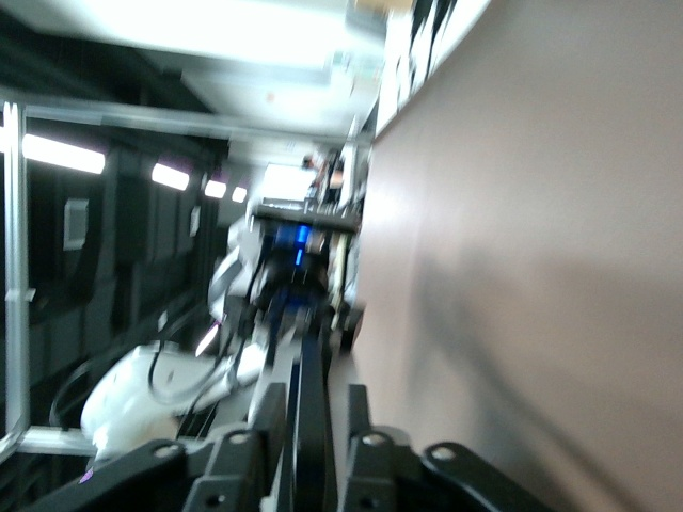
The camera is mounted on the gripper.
Need depth of point x=649, y=379 from the camera. Report lengths in inches.
7.8 in
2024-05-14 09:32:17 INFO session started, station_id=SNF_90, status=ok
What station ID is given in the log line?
SNF_90
Point x=661, y=174: more than 15 in from the lens or not? Return a boolean.
false
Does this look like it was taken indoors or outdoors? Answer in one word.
Indoors
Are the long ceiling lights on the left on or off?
They are on
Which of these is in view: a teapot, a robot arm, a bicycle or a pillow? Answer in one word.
Robot
